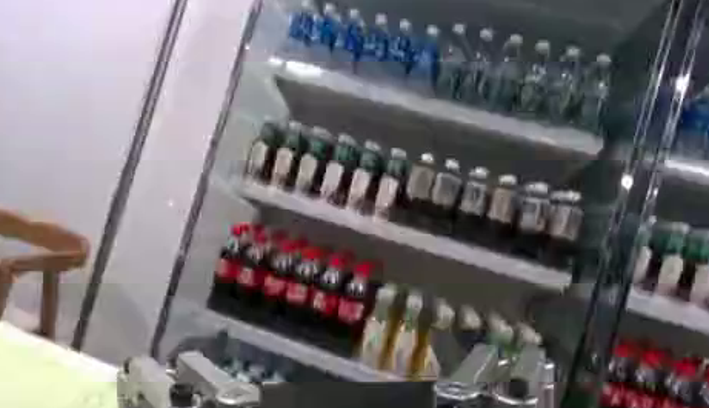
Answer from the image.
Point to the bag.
This photo doesn't show any bag.
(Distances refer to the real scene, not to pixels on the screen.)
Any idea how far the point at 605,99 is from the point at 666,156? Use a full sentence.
Measured in 3D, the distance from the point at 605,99 to the point at 666,156 is 0.8 ft.
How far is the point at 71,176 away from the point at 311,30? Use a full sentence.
As the crow flies, the point at 71,176 to the point at 311,30 is 4.2 ft.
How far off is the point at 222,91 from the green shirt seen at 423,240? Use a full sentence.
This photo doesn't show any green shirt.
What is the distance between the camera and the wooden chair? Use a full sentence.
The wooden chair lies at roughly 5.5 ft from the camera.
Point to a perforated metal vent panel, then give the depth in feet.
I can't answer that: there isn't a perforated metal vent panel in the photo.
